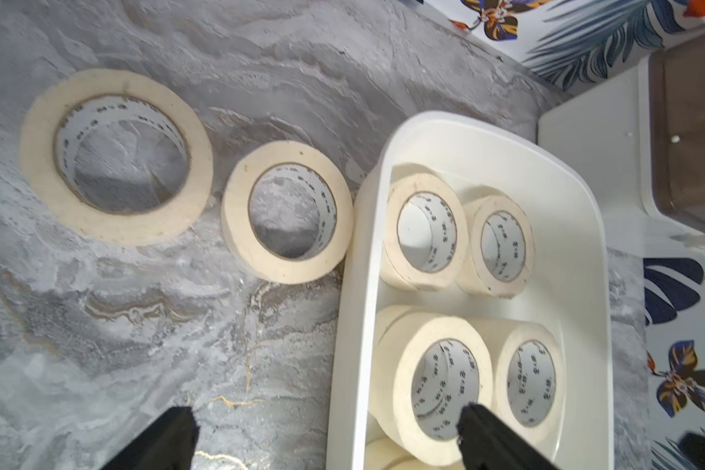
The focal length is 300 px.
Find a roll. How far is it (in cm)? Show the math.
Pixel: (287, 160)
Edge pixels: (287, 141), (287, 283)
Size in the image = 283 - 141 = 142 px
True size ≈ 11.4 cm
Distance from the camera = focal length · true size / size in the image = 300 · 11.4 / 142 = 24.1 cm
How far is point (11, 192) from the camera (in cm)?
21.2
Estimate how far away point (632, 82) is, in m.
0.36
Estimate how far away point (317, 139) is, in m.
0.31
